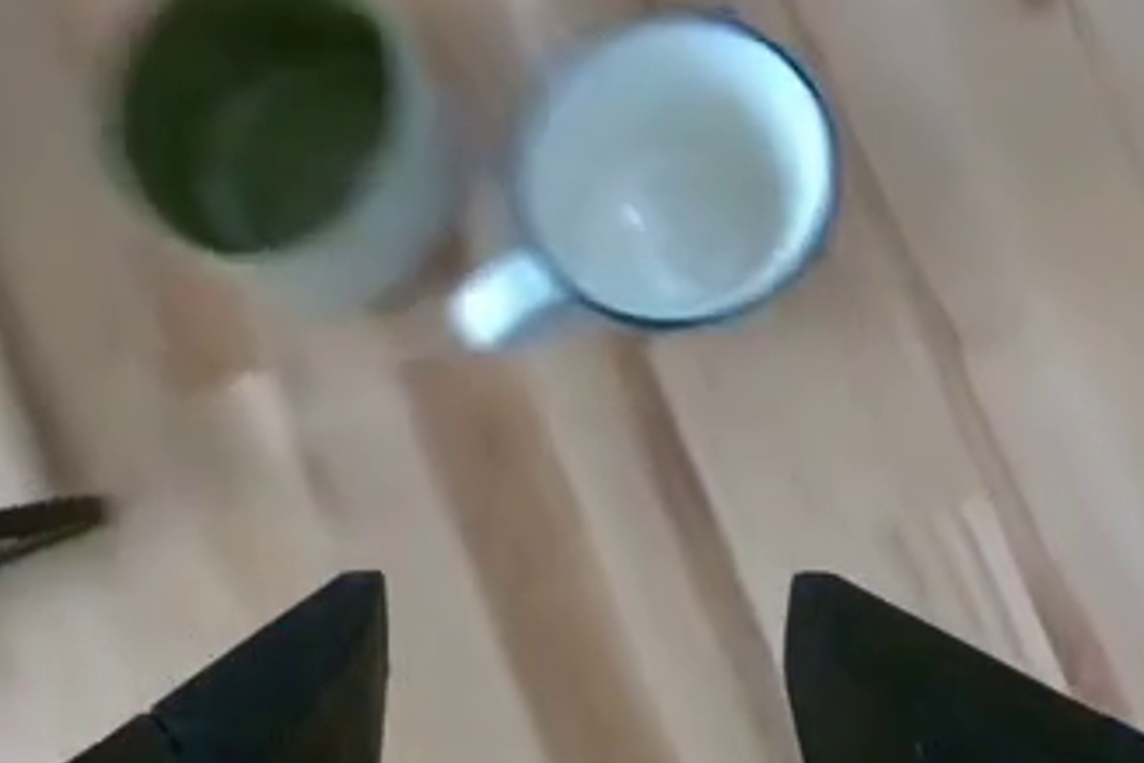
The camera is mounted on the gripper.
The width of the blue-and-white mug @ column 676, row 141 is 8.6 centimetres.
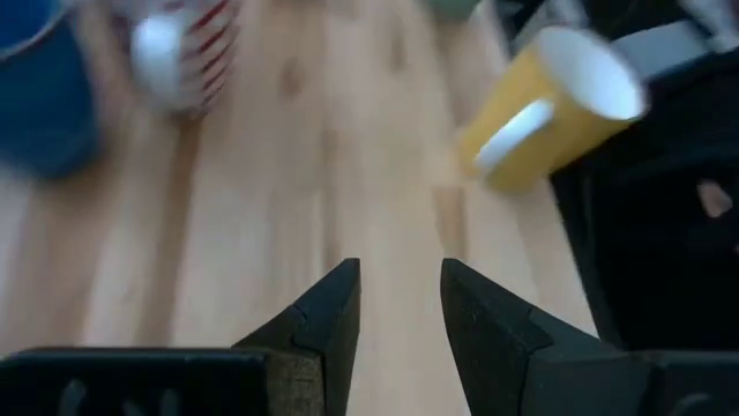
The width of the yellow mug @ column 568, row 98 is 8.3 centimetres.
